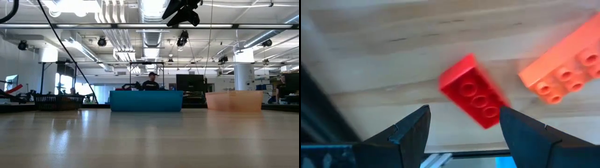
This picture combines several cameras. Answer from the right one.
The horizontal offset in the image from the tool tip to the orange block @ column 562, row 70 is 6.6 cm to the right.
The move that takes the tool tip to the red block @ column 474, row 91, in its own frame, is 0.6 cm to the right, 1.3 cm up and 0.8 cm forward.
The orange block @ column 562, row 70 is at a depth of 10.3 cm.
